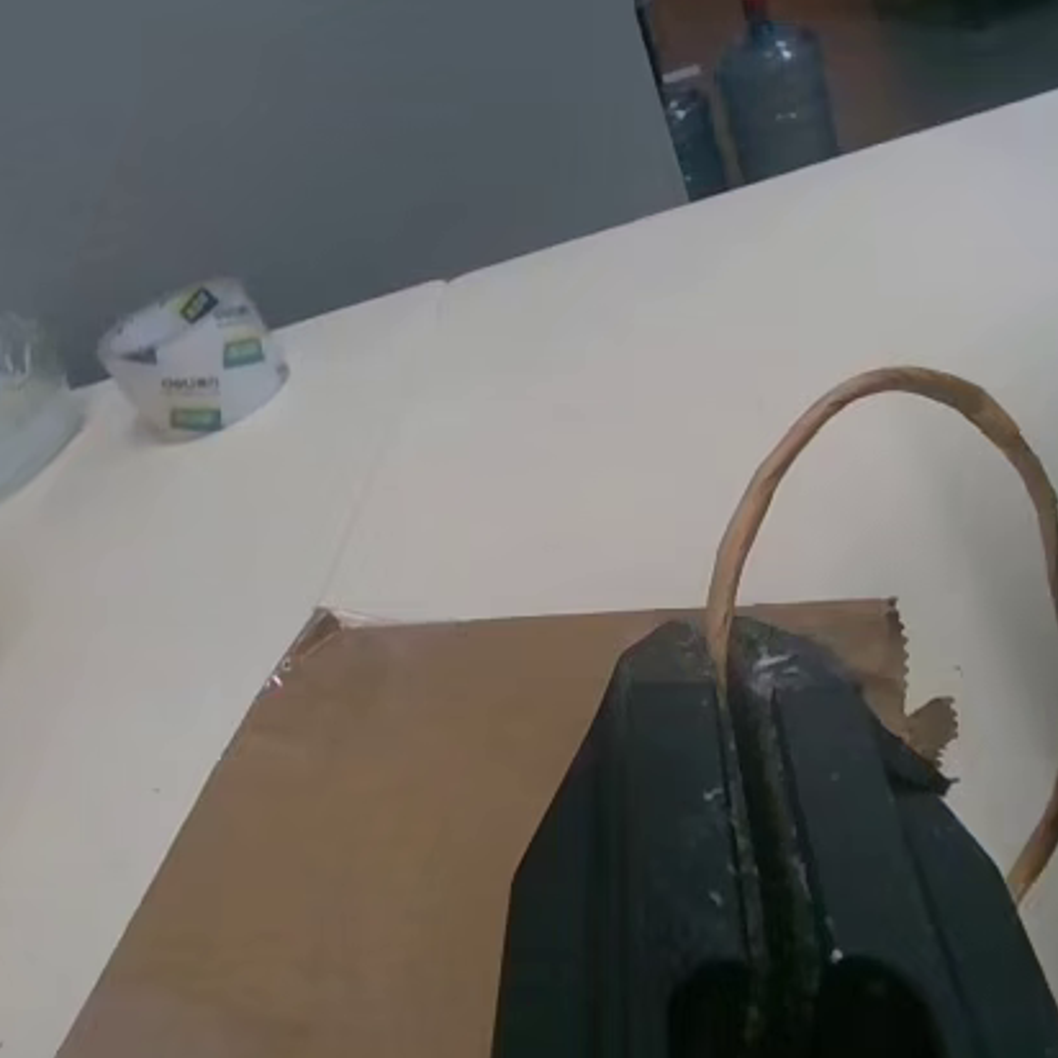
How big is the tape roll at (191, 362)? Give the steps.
Physical size ~ 8.5 cm
Endpoints: (128, 399), (262, 323)
Size in the image = sqrt((262 - 128)**2 + (399 - 323)**2) = 154 px
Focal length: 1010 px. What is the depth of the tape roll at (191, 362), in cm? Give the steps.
Distance from the camera = focal length * physical size / size in the image = 1010 * 8.5 / 154 = 55.7 cm
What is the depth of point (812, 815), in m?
0.07
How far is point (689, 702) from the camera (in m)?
0.08
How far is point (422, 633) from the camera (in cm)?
36.5
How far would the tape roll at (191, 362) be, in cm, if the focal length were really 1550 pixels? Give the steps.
Distance from the camera = focal length * physical size / size in the image = 1550 * 8.5 / 154 = 85.6 cm
